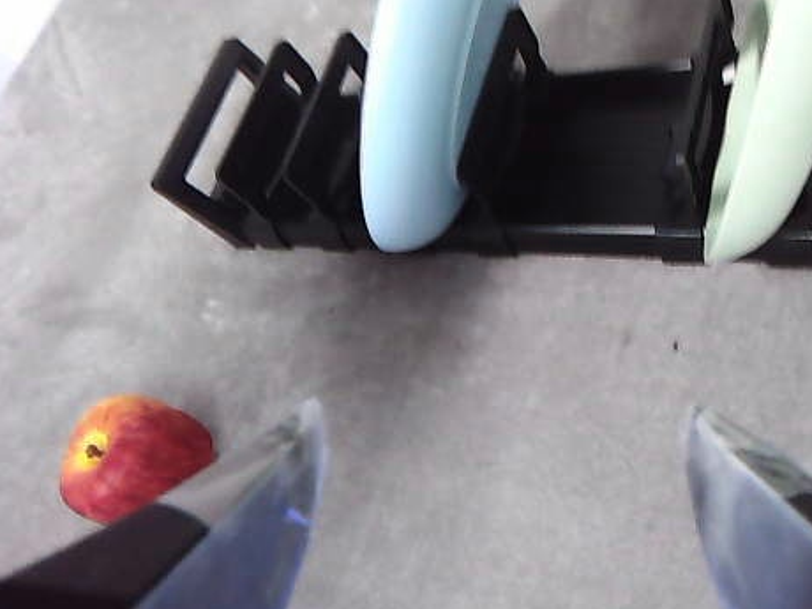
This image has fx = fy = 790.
[request] What planar nudge makes the fingers point straight at the apple located at <133, 454>?
Options: 7.5 inches right, 6.3 inches up | 7.5 inches left, 6.3 inches down | 7.5 inches left, 6.3 inches up | 7.5 inches right, 6.3 inches down
[reply] 7.5 inches left, 6.3 inches down
[request] Please report the left/right offset of the rack located at <581, 156> from the gripper.
Options: 1.7 inches right | 1.7 inches left
[reply] 1.7 inches right
[request] Advance the TCP 18 inches along its approach direction: would it remain short of the rack located at <581, 156>?
Options: No | Yes
[reply] No
[request] how much further does the gripper need to advance to be level with the apple located at <133, 454>
Options: 75.4 inches | 37.5 inches | 18.6 inches | 9.2 inches
[reply] 9.2 inches
